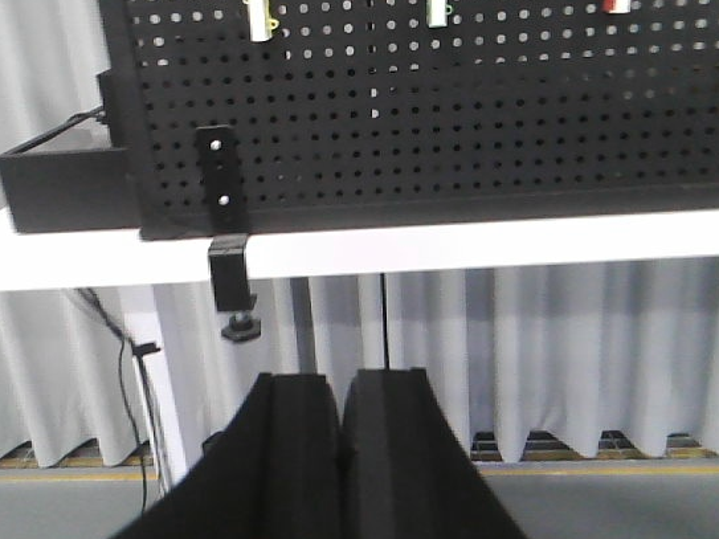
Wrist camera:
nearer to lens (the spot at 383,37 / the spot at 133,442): The spot at 383,37.
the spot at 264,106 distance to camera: 0.51 m.
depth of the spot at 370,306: 1.35 m.
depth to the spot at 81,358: 1.42 m.
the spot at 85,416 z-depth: 1.55 m.
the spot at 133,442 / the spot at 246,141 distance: 1.25 m.
